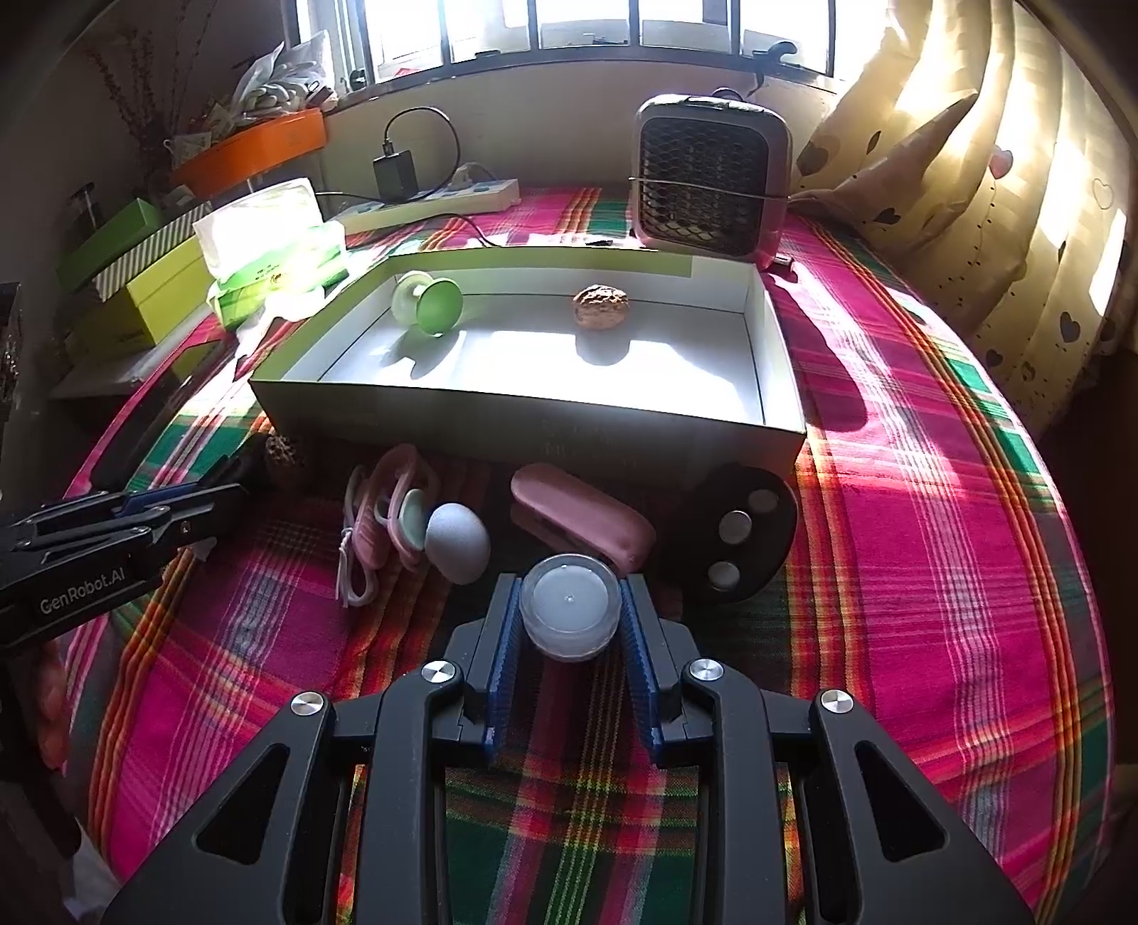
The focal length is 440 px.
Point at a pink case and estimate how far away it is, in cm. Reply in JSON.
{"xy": [584, 524], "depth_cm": 12.9}
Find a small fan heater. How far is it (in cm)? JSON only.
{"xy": [712, 178], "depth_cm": 23.7}
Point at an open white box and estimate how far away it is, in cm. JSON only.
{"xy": [776, 342], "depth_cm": 16.7}
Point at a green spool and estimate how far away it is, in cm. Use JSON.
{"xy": [431, 303], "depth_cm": 22.4}
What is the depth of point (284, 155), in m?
0.415
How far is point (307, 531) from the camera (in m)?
0.158
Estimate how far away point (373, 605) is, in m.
0.136
